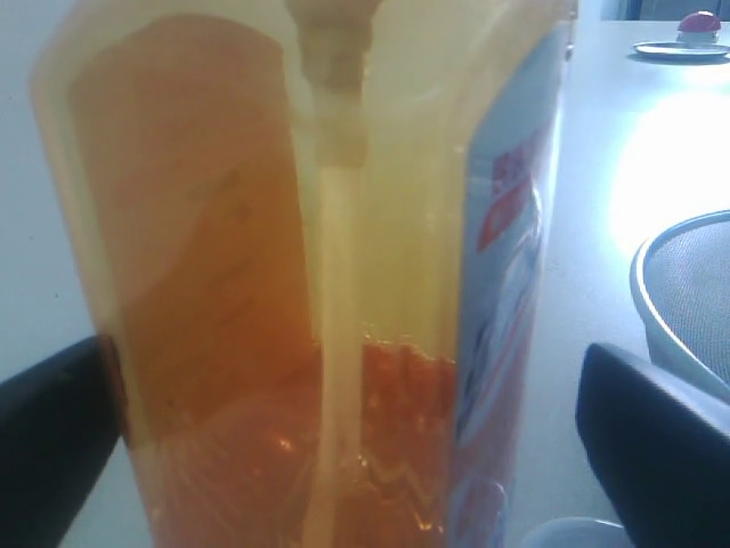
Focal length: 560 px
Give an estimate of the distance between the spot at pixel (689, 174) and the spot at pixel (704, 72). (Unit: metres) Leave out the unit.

0.535

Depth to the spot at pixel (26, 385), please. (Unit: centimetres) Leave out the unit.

9.1

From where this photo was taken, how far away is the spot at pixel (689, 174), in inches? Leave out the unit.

21.8

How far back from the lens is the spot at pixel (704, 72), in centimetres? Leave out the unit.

96.2

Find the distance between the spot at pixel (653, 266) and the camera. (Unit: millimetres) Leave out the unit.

275

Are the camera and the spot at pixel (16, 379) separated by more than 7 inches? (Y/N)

N

